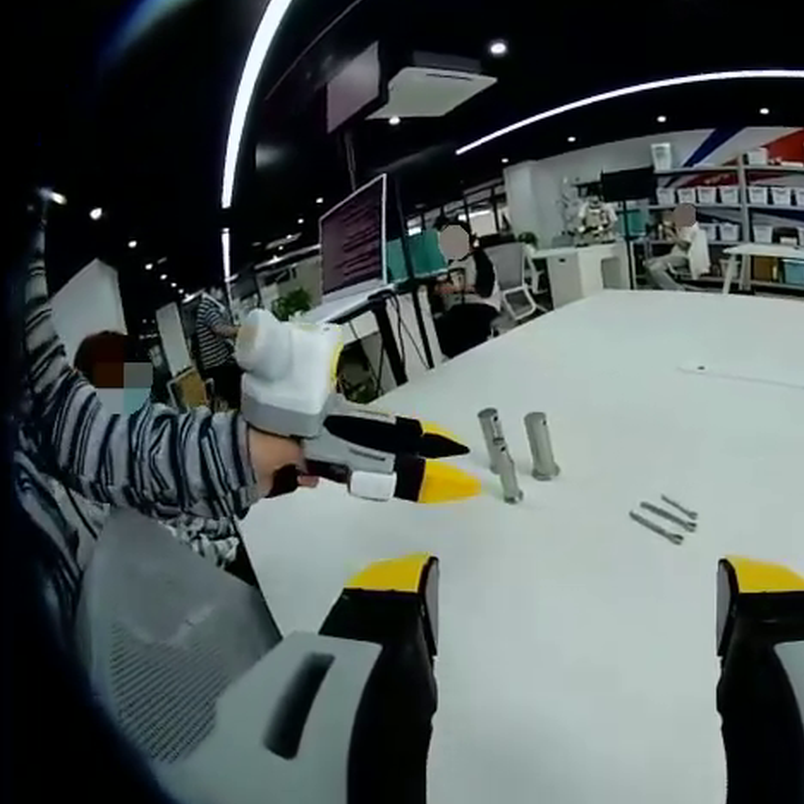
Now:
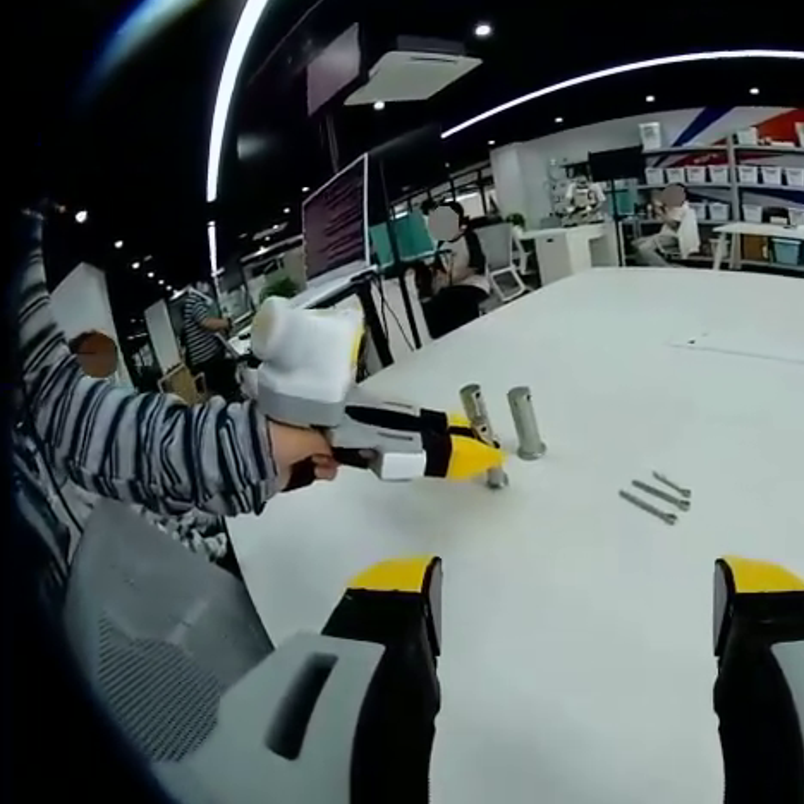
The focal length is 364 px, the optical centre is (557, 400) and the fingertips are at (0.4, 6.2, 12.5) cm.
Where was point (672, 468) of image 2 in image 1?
[680, 491]
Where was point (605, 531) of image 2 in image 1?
[614, 551]
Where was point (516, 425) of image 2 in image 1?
[531, 447]
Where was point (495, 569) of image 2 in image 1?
[506, 582]
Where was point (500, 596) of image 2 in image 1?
[510, 609]
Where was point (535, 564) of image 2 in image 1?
[545, 579]
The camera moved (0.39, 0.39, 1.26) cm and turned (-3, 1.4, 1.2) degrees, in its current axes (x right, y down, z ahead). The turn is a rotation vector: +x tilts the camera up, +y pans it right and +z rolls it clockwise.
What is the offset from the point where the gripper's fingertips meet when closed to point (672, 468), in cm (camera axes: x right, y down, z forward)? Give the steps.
Match in image 1: (680, 491)
Lens distortion: small
Without the rotation = (680, 491) rotated by (3, -1.4, -1.2) degrees = (670, 468)
Disparity in x = 670 − 672 = -2 px, too small to triangulate
Estimated depth ≈ 28.7 cm
Right of the camera ≈ 9.5 cm
Down from the camera ≈ 5.6 cm
Offset = (right, down, depth) − fingertips = (9.5, 5.6, 28.7) − (0.4, 6.2, 12.5) = (9.1, -0.6, 16.2) cm
Between the fingers? no
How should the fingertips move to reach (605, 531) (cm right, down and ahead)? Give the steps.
Match in image 1: (614, 551)
Lens distortion: small
Without the rotation = (614, 551) rotated by (3, -1.4, -1.2) degrees = (607, 528)
Disparity in y = 528 − 531 = -3 px, too small to triangulate
Estimated depth ≈ 24.2 cm
Right of the camera ≈ 3.4 cm
Down from the camera ≈ 9.2 cm
Offset = (right, down, depth) − fingertips = (3.4, 9.2, 24.2) − (0.4, 6.2, 12.5) = (3.0, 3.0, 11.7) cm
Between the fingers? no
